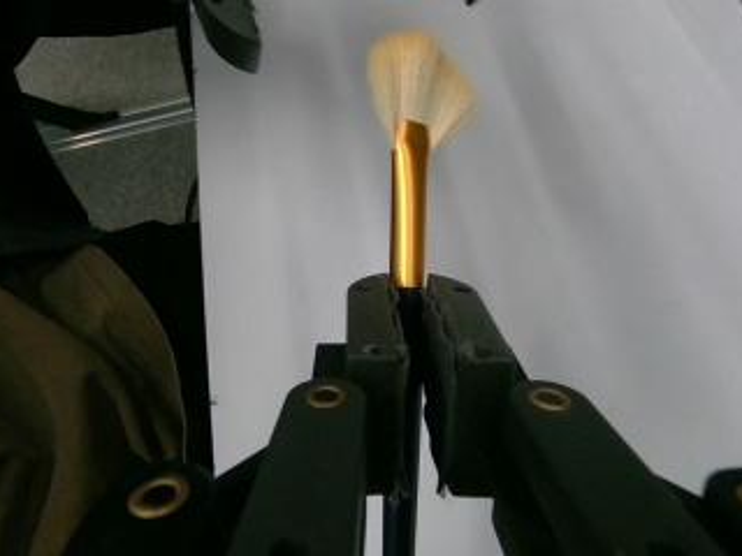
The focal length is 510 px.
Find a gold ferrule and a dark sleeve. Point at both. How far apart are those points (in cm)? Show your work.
Gold ferrule: at (406, 198), depth ~ 8.8 cm
Dark sleeve: at (5, 392), depth ~ 27.8 cm
Offset in the image plane ~ 21.8 cm
Depth offset = 27.8 - 8.8 = 19.0 cm
Straight-line distance = sqrt(offset in the image plane**2 + depth offset**2) = sqrt(21.8**2 + 19.0**2) = 28.9 cm
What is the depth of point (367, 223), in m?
0.235
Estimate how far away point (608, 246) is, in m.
0.212
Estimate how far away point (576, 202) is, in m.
0.224
